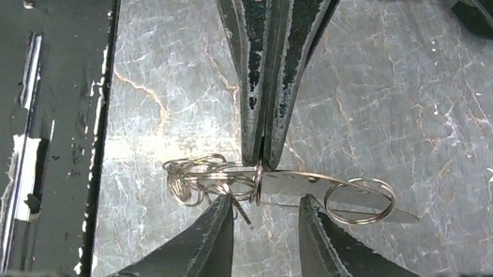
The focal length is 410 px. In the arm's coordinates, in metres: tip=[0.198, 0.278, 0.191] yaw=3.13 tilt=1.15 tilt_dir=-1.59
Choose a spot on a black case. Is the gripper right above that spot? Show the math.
Black case: pixel (491, 11)
Going straight down, the gripper lands at: (263, 236)
Gap right in the image ≈ 0.182 m
Gap up in the image ≈ 0.172 m
Image right, in the arm's axes = (cos(yaw), sin(yaw)) = (cos(3.13), sin(3.13)) = (-1.000, 0.012)
Image up, in the arm's axes = (-sin(yaw), cos(yaw)) = (-0.012, -1.000)
Move = gap right × image right + gap up × image up = 0.182 × (-1.000, 0.012) + 0.172 × (-0.012, -1.000) = (-0.184, -0.170) m
Goal = tip + move = (0.198, 0.278) + (-0.184, -0.170) = (0.014, 0.108) m
Length of the move = √((-0.184)² + (-0.170)²) = 0.251 m
Lined up (within 0.02 m)? 0.251 ≥ 0.02, so no
